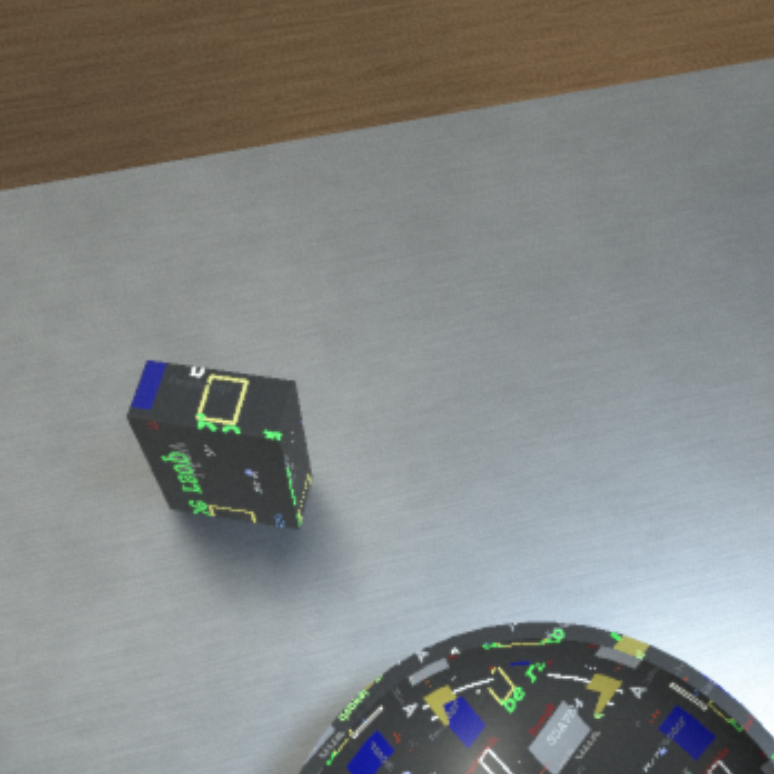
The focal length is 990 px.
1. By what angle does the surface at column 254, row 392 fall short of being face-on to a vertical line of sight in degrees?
0
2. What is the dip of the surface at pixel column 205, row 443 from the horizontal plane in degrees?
90
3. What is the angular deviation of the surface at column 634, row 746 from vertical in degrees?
47
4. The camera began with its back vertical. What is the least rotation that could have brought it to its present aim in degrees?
57
